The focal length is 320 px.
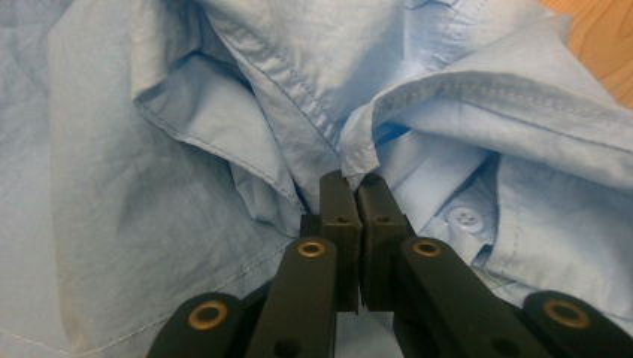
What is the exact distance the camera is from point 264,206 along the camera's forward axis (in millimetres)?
112

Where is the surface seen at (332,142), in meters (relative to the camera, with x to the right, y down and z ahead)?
(0.005, -0.011, 0.102)

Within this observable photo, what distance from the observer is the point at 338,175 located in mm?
103

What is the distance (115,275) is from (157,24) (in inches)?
3.08

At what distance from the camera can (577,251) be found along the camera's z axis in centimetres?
9.2

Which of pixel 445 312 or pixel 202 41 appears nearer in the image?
pixel 445 312

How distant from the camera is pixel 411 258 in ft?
0.21

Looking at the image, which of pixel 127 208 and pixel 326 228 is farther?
pixel 127 208

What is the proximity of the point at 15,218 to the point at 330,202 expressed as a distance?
0.12m

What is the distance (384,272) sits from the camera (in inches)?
2.91

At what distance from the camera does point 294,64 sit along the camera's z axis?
0.09 meters

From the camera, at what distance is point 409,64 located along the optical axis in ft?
0.35

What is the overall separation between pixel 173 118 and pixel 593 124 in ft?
0.37

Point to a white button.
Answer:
[465, 220]

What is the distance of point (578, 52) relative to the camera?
14.7 centimetres

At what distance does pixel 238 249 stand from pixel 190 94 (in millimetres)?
56

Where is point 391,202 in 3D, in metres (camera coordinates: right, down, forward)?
(0.020, 0.006, 0.086)

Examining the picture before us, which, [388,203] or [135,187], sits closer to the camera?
[388,203]
